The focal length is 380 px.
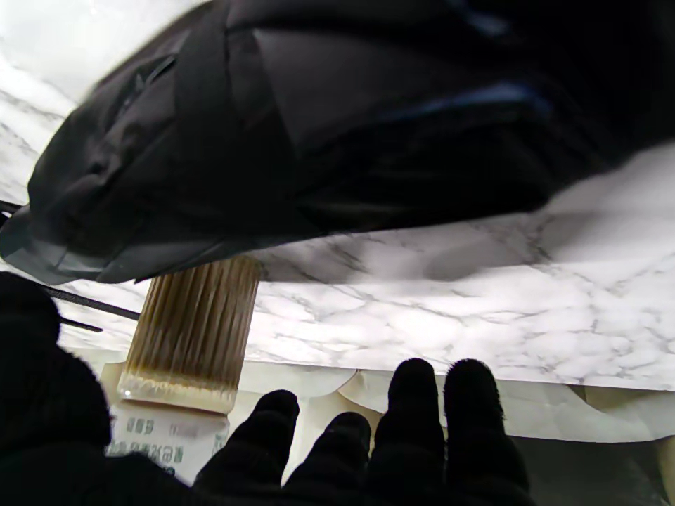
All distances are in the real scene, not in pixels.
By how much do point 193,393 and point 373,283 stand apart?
104mm

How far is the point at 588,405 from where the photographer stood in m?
0.579

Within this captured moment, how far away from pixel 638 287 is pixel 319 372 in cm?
52.0

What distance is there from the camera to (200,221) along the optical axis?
82 millimetres

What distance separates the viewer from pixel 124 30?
8.8 centimetres

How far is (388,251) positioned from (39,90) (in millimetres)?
136

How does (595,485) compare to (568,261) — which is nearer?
(568,261)

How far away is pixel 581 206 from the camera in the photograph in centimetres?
13.3

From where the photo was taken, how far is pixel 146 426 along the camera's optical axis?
14.7cm

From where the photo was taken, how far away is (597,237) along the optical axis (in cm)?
14.8

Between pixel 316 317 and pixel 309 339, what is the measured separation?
0.206 feet

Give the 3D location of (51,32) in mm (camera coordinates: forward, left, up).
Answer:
(89, 69, 54)

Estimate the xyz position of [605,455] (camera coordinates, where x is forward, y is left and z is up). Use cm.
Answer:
(54.7, -37.0, -28.0)

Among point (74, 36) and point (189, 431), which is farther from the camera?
point (189, 431)

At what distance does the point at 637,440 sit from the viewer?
0.552 metres

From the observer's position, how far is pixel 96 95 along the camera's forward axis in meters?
0.091

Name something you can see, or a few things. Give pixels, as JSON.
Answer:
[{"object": "backpack", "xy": [315, 126]}]

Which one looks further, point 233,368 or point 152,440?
point 233,368
